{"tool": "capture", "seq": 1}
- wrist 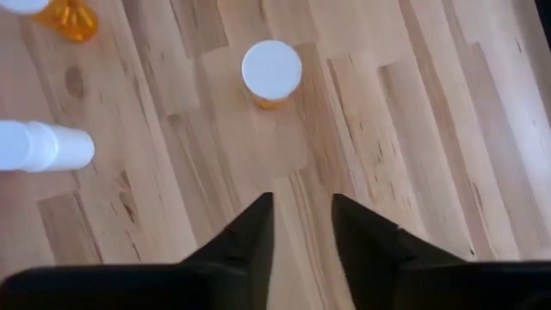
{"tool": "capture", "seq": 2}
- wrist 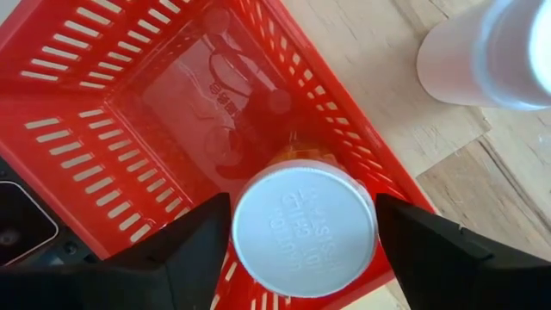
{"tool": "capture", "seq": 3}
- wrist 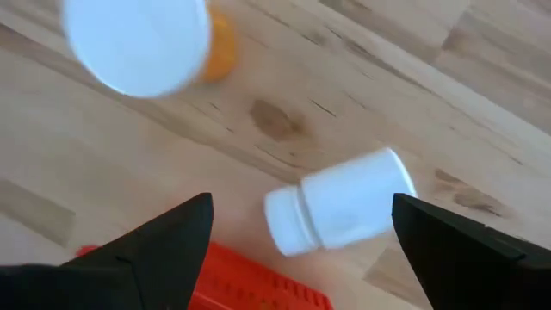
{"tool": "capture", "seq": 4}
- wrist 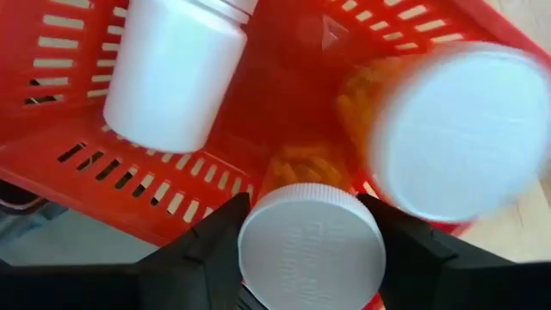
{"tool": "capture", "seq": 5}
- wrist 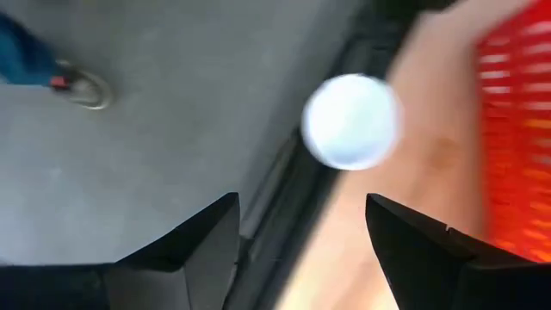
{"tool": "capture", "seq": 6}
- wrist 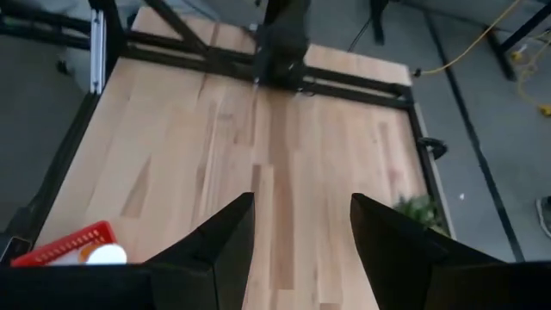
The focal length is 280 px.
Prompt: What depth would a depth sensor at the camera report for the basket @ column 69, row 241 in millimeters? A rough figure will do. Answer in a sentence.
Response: Measured from the camera, the basket @ column 69, row 241 is 386 millimetres away.

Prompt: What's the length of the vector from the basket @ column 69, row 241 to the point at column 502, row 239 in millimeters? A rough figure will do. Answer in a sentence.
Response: In the real scene, the basket @ column 69, row 241 and the point at column 502, row 239 are separated by 2155 millimetres, point to point.

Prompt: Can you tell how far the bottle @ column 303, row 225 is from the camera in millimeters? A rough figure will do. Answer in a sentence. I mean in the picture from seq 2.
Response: Looking through the camera, the bottle @ column 303, row 225 is about 89 millimetres away.

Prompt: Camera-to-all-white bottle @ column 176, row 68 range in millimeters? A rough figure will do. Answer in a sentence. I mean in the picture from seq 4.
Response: The scene depth at the all-white bottle @ column 176, row 68 is 89 millimetres.

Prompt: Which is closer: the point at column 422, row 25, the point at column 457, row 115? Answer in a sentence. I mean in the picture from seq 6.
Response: Comparing how far the point at column 422, row 25 and the point at column 457, row 115 are from the camera, the nearer is the point at column 457, row 115.

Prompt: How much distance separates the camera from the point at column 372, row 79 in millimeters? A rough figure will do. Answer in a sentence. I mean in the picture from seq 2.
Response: The distance from the camera to the point at column 372, row 79 is 142 millimetres.

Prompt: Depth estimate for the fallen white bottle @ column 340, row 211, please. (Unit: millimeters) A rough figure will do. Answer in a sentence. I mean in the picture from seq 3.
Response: Seen from the camera, the fallen white bottle @ column 340, row 211 lies at a depth of 134 millimetres.

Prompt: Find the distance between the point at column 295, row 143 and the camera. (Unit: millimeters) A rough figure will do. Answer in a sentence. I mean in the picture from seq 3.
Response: The point at column 295, row 143 has a depth from the camera of 164 millimetres.

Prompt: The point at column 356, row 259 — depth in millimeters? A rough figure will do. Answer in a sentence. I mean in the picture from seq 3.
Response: From the lens, the point at column 356, row 259 is about 184 millimetres away.

